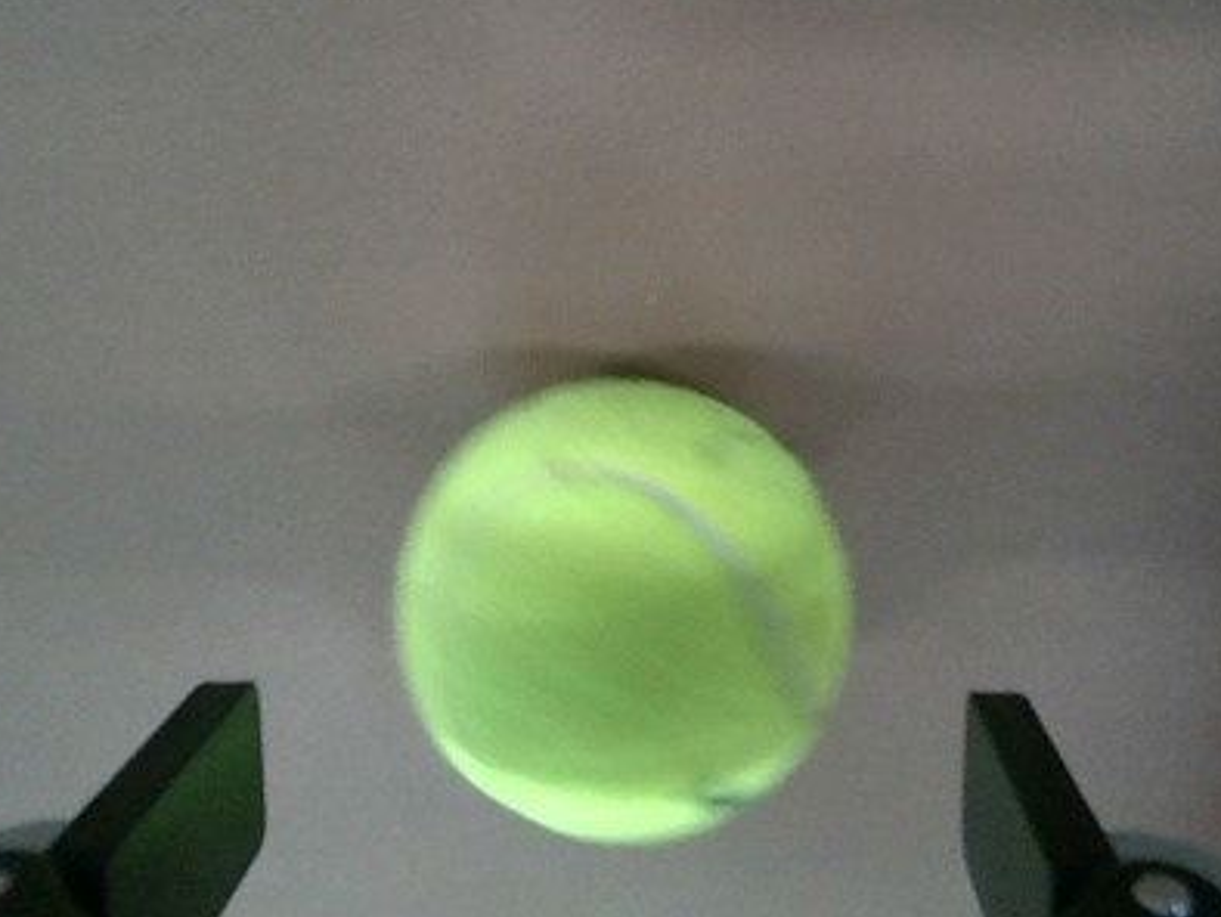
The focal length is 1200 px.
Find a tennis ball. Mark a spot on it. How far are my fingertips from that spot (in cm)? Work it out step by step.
Where the fingertips would meet: at (622, 716), depth ~ 16.4 cm
Tennis ball: at (621, 608), depth ~ 16.7 cm
Ahead = object depth - fingertip depth = 16.7 - 16.4 = 0.3 cm
Right of the fingertips ~ 0.0 cm
Down from the fingertips ~ -1.4 cm
Straight-line distance = sqrt(ahead**2 + right**2 + down**2) = sqrt(0.3**2 + 0.0**2 + (-1.4)**2) = 1.4 cm
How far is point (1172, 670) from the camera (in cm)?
23.0
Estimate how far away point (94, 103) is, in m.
0.18
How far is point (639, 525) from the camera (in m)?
0.17
